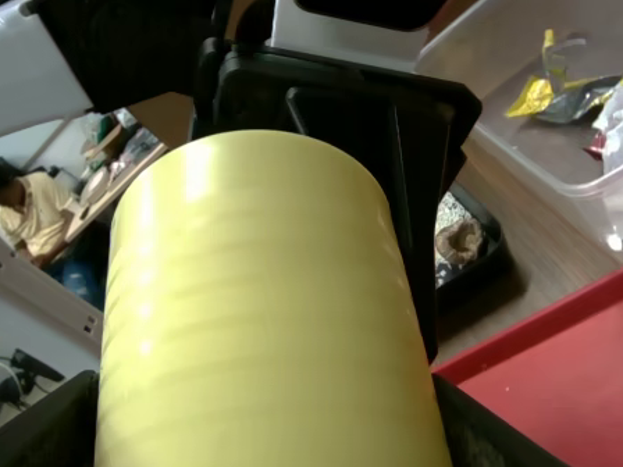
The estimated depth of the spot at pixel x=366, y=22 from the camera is 5 in.
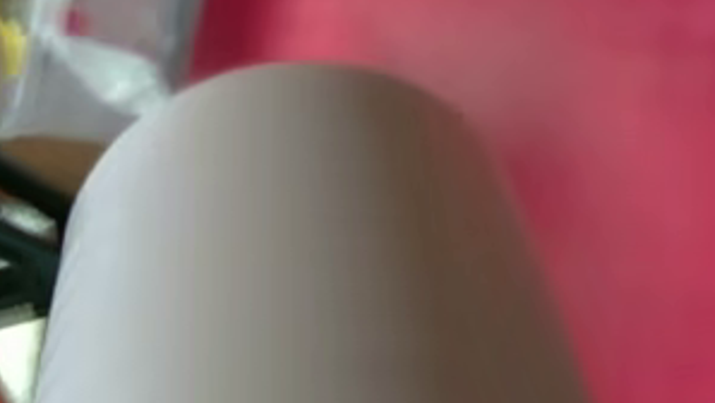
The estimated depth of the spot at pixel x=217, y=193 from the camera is 3 in.
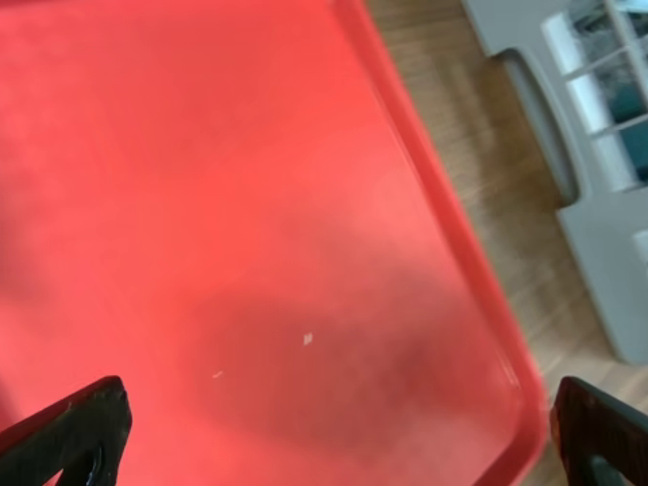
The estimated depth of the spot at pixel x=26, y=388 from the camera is 8 in.
